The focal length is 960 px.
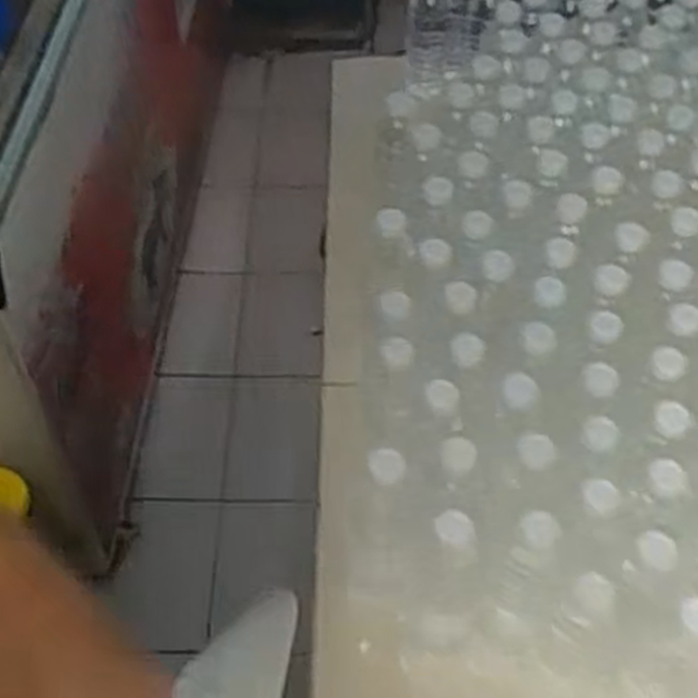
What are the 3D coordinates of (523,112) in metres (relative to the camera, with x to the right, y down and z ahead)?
(0.196, -0.265, 1.095)

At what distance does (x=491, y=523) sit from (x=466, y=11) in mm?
768

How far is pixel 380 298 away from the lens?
85.0cm

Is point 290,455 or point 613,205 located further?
point 290,455

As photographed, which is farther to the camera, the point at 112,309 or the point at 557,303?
the point at 112,309

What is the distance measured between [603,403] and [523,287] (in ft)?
0.497

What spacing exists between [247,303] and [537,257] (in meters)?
1.425

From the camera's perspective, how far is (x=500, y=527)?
74.1cm

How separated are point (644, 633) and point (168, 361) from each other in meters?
1.633

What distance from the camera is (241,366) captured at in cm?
215.6

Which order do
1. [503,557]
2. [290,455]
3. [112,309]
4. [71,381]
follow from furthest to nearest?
[290,455], [112,309], [71,381], [503,557]

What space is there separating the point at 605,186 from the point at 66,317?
29.96 inches

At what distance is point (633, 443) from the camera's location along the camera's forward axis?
29.59 inches

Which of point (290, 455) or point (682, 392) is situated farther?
point (290, 455)

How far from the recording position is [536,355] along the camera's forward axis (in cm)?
81.7

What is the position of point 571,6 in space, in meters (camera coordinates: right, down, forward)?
(0.276, -0.424, 1.216)

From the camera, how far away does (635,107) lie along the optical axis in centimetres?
108.8

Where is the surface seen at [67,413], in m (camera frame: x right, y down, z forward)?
(-0.410, 0.094, 1.391)

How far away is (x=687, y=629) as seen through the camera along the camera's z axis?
660 mm

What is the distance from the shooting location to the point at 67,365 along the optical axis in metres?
1.370

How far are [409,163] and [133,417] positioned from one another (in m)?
0.943

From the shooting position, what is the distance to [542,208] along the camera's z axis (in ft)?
3.102

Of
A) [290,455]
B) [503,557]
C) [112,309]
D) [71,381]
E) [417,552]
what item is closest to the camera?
[503,557]
